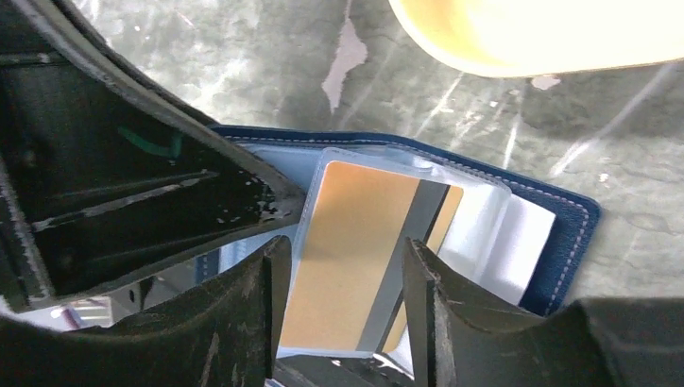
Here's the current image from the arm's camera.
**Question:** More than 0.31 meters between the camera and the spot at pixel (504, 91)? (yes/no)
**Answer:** No

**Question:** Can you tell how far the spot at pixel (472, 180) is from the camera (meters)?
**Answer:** 0.15 meters

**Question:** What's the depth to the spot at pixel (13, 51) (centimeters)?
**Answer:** 9 centimeters

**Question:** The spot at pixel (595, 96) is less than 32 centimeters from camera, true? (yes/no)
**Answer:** Yes

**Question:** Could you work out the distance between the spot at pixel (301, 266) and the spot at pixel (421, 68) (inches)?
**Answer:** 4 inches

